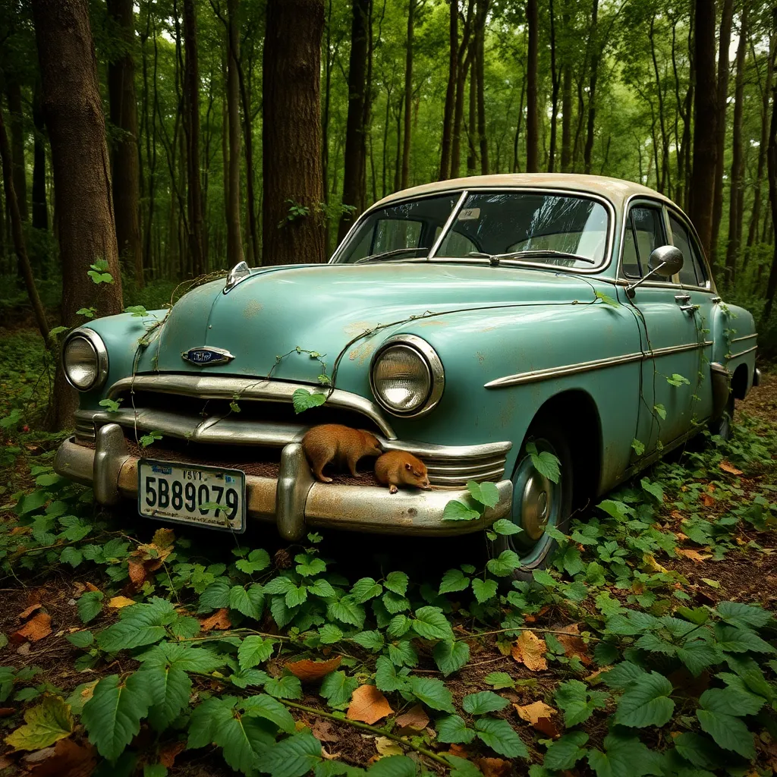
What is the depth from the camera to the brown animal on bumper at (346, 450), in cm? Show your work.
Edges: (303, 451), (381, 451)
Real size across the view: about 25.5 cm
Size in pixels = 381 - 303 = 78 px
Focal length: about 660 px
Depth = focal length * real size / size in pixels = 660 * 25.5 / 78 = 215.8 cm
